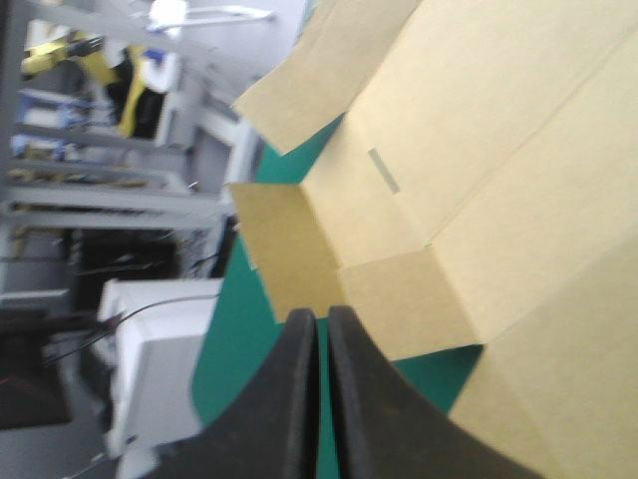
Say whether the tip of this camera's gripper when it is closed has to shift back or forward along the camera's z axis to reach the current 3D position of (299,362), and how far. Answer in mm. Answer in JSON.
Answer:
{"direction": "back", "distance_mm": 30}

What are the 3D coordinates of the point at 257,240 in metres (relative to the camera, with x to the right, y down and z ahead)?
(-0.057, 0.026, 0.487)

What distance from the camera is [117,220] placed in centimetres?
207.5

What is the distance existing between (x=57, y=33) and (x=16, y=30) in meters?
2.15

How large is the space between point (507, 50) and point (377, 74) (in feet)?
0.48

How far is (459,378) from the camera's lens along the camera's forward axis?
401 millimetres

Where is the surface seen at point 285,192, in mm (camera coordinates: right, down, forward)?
(-34, -26, 564)

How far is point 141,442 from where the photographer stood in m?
1.70

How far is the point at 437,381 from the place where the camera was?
0.42m

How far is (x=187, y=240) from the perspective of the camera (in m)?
2.49

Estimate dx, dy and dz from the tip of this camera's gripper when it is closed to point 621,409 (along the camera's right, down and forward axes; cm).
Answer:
(18.7, 8.9, 18.7)

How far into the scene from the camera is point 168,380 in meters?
1.70

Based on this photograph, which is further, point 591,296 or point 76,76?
point 76,76

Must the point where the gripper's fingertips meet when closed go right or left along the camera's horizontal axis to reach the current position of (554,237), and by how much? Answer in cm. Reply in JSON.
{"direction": "right", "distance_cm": 16.5}

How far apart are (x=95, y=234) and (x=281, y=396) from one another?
7.778 ft

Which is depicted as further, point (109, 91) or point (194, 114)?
point (109, 91)

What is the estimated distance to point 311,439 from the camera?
3.38 inches

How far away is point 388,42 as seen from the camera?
494 mm

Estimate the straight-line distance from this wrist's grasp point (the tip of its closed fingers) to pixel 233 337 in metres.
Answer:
0.60

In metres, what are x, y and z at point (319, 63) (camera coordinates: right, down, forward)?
(0.005, -0.169, 0.553)

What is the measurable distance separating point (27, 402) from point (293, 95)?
1623mm

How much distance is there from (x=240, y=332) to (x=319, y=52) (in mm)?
384

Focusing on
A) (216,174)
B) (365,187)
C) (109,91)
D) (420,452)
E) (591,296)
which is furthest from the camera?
(109,91)

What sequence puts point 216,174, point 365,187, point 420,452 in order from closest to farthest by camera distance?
point 420,452, point 365,187, point 216,174

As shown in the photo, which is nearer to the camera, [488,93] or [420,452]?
[420,452]

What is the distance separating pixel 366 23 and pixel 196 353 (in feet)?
4.81

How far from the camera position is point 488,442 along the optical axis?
375 mm
